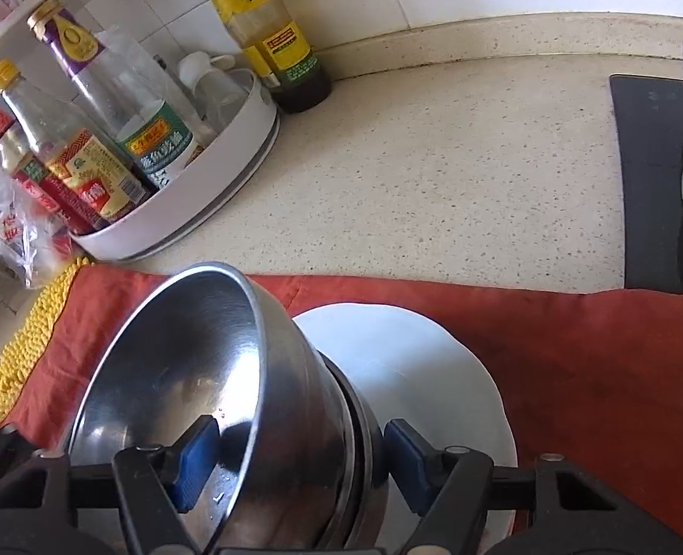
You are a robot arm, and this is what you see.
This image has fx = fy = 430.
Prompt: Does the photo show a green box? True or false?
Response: false

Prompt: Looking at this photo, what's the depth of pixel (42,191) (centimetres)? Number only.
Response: 37.0

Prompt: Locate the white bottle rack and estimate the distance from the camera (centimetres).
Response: (190,210), 40.3 centimetres

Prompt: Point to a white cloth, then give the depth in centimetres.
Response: not in this picture

